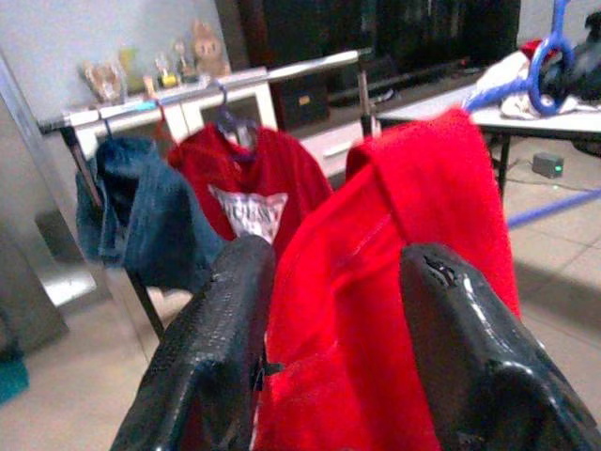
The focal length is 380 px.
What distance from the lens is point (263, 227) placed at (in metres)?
0.908

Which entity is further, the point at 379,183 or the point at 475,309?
the point at 379,183

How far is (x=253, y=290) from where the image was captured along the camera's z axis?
0.239ft

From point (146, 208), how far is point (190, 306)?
68.1 centimetres

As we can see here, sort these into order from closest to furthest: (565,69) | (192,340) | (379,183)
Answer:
(192,340) → (379,183) → (565,69)

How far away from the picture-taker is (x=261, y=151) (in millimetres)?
846

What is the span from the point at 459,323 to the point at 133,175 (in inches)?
30.34

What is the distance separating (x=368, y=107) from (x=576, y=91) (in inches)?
33.50

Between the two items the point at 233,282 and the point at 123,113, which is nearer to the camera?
the point at 233,282

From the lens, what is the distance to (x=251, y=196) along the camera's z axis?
0.897 meters

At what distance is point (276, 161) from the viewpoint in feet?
2.784

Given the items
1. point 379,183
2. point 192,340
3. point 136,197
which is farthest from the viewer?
point 136,197

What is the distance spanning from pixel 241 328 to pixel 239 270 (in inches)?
0.60

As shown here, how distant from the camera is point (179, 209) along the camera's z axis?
0.722m

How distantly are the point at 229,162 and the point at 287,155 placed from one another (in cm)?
14.0

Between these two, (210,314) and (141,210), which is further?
(141,210)

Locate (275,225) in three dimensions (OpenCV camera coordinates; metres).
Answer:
(-0.067, 0.002, 0.903)

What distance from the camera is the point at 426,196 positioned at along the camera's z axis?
135mm

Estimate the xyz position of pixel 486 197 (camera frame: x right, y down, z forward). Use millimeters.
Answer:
(66, -10, 137)

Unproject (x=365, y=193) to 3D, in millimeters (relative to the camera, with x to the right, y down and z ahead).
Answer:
(22, -11, 136)

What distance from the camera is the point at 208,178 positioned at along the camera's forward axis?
2.903ft

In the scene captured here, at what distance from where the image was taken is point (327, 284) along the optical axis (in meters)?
0.130

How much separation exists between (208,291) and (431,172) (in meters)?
0.097
